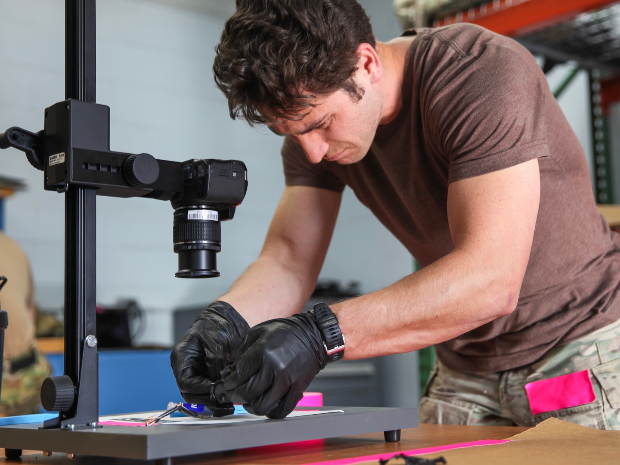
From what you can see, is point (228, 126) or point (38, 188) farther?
point (228, 126)

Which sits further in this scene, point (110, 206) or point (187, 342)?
point (110, 206)

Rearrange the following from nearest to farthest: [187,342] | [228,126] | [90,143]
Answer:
[90,143]
[187,342]
[228,126]

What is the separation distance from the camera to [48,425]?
2.21 ft

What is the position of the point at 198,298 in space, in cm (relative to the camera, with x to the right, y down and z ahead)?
(-66, 39, 390)

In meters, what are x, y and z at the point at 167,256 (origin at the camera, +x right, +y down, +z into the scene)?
(-0.84, 0.14, 3.86)

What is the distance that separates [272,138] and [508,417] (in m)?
3.41

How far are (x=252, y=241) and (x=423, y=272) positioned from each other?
3.39 m

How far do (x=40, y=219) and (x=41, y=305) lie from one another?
451 mm

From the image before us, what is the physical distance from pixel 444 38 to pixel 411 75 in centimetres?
8

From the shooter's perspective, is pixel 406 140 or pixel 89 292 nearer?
pixel 89 292

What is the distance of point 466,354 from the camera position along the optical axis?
3.84 ft

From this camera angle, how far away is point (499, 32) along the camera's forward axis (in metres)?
1.61

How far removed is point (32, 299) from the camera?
239 cm

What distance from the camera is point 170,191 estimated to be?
748 mm

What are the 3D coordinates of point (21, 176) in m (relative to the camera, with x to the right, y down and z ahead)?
(-1.52, -0.30, 3.44)

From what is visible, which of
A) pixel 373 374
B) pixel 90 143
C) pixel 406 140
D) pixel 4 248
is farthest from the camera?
pixel 373 374

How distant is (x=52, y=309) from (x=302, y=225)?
251 cm

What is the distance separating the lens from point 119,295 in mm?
3626

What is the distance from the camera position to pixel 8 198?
3.37 m

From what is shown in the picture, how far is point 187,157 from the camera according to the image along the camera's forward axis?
412 centimetres

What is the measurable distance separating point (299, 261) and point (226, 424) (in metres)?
0.64

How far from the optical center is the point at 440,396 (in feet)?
4.09
